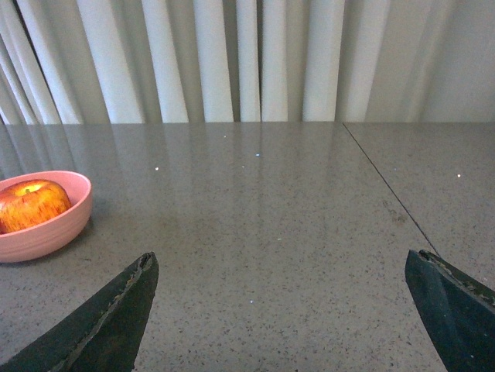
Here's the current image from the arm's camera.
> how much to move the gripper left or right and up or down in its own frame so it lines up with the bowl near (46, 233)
The alignment correction needed for the bowl near (46, 233) in the end effector's frame is 197 mm left and 110 mm down.
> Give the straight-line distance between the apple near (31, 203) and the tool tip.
The fingertips are 311 mm from the apple near (31, 203).
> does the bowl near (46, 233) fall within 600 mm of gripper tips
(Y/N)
Y.
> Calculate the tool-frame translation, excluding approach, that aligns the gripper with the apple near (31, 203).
Aligning the claw with the apple near (31, 203) in the tool frame takes 229 mm left and 98 mm down.
